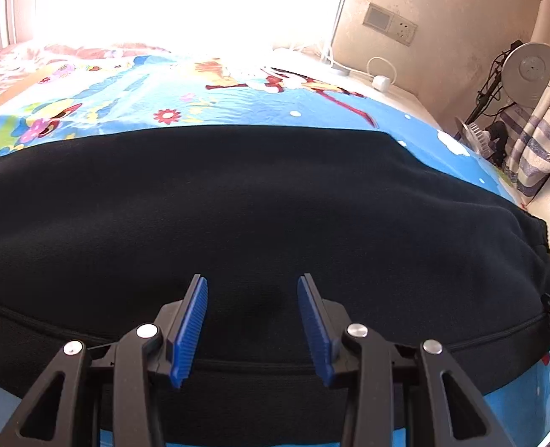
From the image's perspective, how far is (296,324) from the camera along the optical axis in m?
0.13

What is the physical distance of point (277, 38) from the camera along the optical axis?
704 millimetres

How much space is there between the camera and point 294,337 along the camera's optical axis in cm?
12.3

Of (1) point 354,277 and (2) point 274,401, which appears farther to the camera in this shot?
(1) point 354,277

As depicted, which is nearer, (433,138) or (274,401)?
(274,401)

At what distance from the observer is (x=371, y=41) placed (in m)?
0.66

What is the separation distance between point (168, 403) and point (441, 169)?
1.392 feet

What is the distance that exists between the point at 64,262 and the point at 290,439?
156mm

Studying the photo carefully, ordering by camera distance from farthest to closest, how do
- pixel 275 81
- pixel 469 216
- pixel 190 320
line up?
pixel 275 81 > pixel 469 216 > pixel 190 320

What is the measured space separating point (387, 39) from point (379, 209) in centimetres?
78.9

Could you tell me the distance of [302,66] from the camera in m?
0.60

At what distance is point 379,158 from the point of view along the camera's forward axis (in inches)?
9.74

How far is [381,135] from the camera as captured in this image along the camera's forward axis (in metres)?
0.27

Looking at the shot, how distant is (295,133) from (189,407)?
227mm

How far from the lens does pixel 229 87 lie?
1.107 feet

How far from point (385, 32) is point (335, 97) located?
1.732 feet

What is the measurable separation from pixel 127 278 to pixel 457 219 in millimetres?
272

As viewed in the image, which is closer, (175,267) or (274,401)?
(274,401)

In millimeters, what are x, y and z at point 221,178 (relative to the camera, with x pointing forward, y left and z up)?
(183, 38, 33)

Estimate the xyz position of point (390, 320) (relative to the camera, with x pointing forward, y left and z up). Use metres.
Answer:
(0.139, -0.071, -0.058)

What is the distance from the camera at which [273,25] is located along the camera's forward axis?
65.6 cm

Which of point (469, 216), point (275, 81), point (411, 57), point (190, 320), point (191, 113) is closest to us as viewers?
point (190, 320)

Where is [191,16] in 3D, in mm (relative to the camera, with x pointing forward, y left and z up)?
(588, 244, 641)
